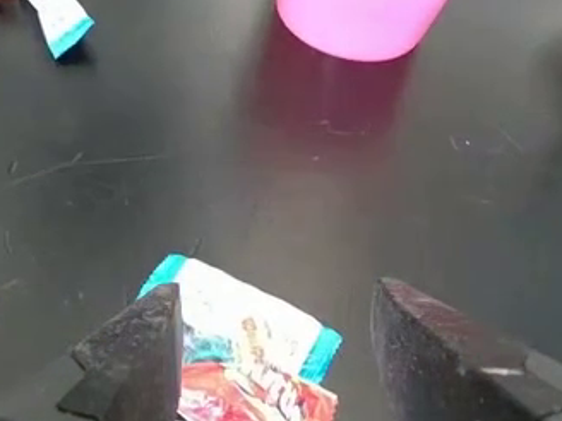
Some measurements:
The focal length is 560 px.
Hey, which is nearer the camera, point (x=225, y=312) or point (x=460, y=93)? point (x=225, y=312)
Along the viewing direction, how far away is point (x=537, y=106), in cm? 40.0
Say whether point (x=14, y=235) is located less than 64 cm from the camera that shot this. True or false? true
